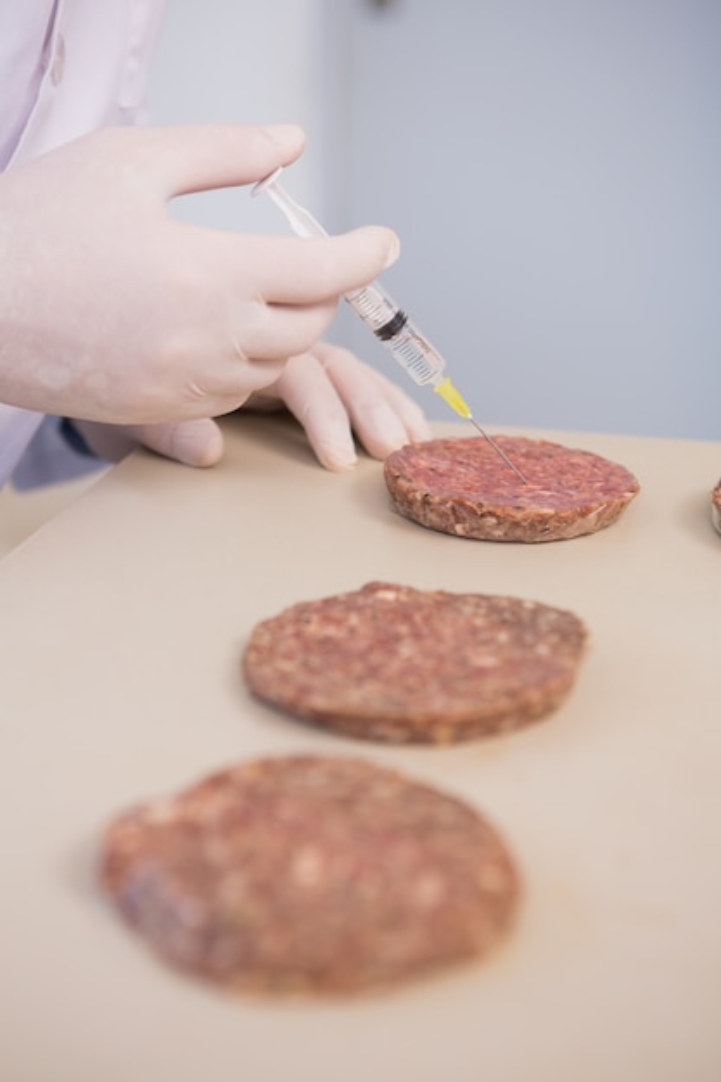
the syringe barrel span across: 0.012 meters
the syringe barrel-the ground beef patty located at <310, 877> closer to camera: The ground beef patty
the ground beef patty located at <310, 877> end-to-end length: 0.093 meters
